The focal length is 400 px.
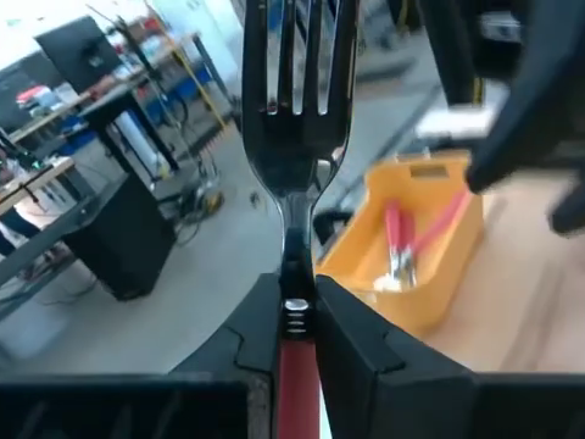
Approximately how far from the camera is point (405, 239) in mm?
485

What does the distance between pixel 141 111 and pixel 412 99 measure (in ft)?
7.08

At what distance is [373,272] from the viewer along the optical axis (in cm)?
47.3

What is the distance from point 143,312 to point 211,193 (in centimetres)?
114.7

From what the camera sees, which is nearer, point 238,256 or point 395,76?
point 238,256

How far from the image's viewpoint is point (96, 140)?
324.2cm

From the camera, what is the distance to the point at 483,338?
36.1 cm

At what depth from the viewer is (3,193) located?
226.1 centimetres

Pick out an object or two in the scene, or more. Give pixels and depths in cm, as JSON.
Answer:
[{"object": "rectangular orange-yellow plastic bin", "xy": [422, 238], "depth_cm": 46.6}, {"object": "red plastic handle", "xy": [299, 388], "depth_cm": 8.9}]

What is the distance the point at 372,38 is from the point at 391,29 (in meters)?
0.36

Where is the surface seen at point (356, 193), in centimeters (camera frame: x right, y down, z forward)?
(35.5, -14.7, 226.7)

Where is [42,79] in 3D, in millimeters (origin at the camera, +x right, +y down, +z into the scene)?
(-2474, -1380, 3693)

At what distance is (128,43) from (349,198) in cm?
202.7

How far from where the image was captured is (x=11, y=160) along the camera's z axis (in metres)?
2.55

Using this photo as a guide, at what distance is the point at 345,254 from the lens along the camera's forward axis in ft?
1.56

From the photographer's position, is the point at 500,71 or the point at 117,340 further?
the point at 117,340

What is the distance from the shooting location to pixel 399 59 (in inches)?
145.42

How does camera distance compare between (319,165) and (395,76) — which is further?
(395,76)
